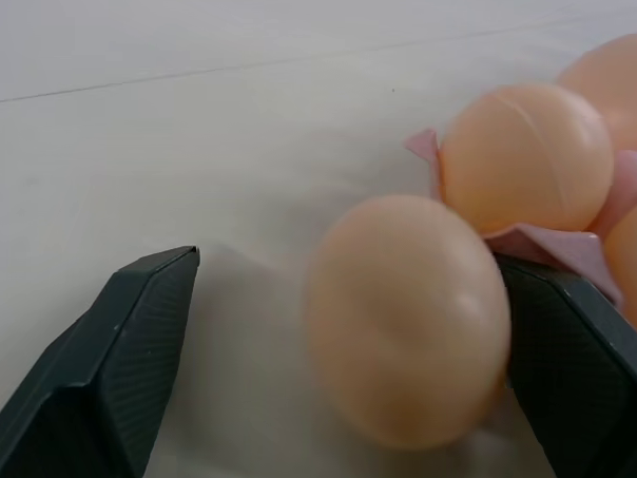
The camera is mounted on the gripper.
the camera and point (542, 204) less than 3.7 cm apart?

No

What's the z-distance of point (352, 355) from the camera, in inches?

~2.8 in

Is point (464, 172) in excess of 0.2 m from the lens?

No

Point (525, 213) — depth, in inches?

~3.5 in

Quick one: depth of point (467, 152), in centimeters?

~9.5 cm

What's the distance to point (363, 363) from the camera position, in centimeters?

~6.9 cm

